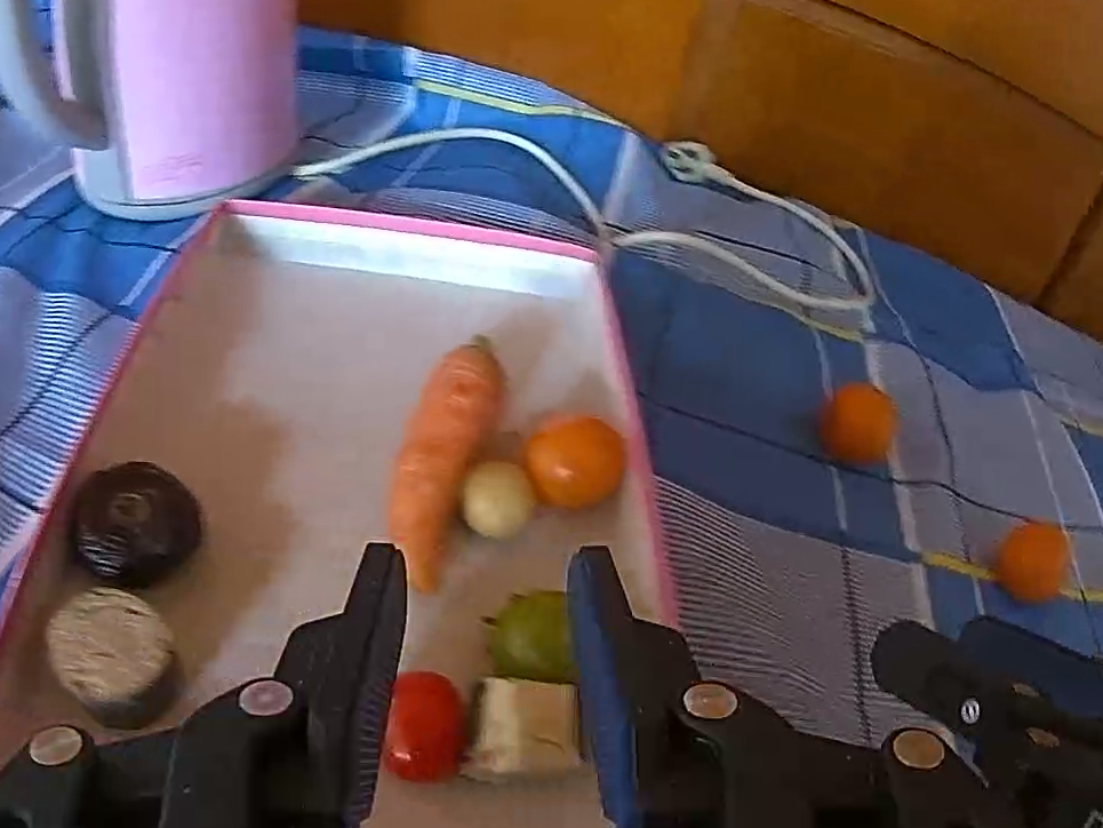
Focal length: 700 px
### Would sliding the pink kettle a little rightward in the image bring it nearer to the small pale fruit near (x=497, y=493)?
Yes

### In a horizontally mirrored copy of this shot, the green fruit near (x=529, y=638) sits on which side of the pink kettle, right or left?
Left

